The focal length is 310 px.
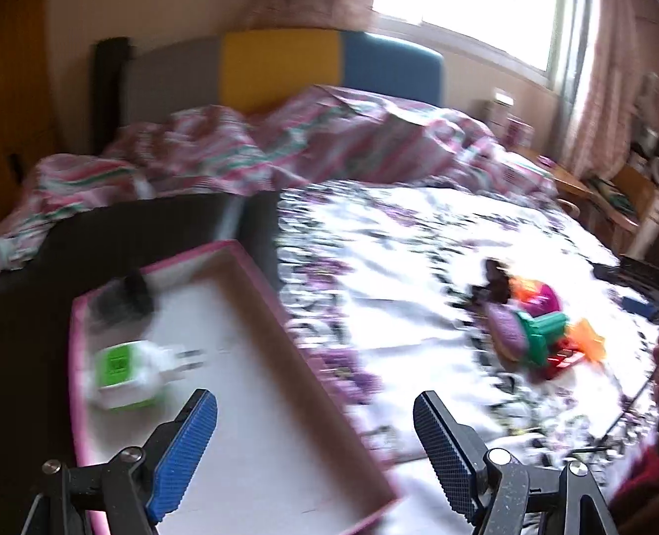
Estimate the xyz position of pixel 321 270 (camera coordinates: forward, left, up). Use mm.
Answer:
(346, 9, -3)

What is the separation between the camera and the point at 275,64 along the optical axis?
0.81 m

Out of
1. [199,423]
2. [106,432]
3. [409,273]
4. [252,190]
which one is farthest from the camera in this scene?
[252,190]

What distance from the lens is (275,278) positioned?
328mm

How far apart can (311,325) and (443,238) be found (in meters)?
0.27

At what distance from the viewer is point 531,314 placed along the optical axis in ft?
1.02

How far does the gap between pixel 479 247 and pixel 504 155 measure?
42.0 cm

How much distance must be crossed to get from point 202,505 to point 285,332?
0.15 meters

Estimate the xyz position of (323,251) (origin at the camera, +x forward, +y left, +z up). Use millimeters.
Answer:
(374, 8, 19)

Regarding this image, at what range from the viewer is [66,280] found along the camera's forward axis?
0.31 metres

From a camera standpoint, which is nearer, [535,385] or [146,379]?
[146,379]

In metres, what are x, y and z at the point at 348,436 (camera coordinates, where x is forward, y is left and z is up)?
(0.183, -0.014, -0.114)

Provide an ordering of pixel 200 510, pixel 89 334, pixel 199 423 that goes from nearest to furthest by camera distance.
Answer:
pixel 199 423 → pixel 200 510 → pixel 89 334

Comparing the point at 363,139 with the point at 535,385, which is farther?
the point at 363,139

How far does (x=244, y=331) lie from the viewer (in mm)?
265

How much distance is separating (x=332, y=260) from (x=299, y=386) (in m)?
0.17

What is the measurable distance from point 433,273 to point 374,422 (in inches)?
8.62

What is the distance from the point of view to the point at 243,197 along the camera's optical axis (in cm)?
49.5

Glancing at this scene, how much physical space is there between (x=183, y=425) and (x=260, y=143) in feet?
2.39

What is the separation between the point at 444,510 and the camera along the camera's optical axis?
15.4 cm

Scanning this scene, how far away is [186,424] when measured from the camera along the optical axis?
0.08m

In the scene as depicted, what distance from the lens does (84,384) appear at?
7.16 inches

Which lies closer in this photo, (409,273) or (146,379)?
(146,379)
